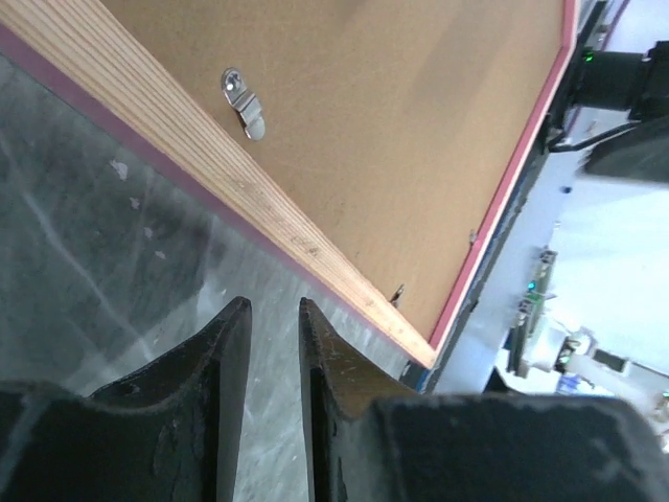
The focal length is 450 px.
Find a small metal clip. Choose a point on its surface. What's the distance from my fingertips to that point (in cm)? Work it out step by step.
Where the fingertips would meet: at (273, 307), depth: about 14.9 cm
Small metal clip: at (241, 98), depth: about 13.0 cm
Forward = object depth - fingertip depth = 13.0 - 14.9 = -1.9 cm
Right of the fingertips: about -0.8 cm
Down from the fingertips: about -6.2 cm
Total distance = sqrt(forward^2 + right^2 + down^2) = sqrt((-1.9)^2 + (-0.8)^2 + (-6.2)^2) = 6.5 cm
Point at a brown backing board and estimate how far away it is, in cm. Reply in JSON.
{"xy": [395, 84], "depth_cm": 19.7}
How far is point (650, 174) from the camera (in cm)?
12.6
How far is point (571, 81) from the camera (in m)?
0.509
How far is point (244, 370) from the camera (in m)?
0.132
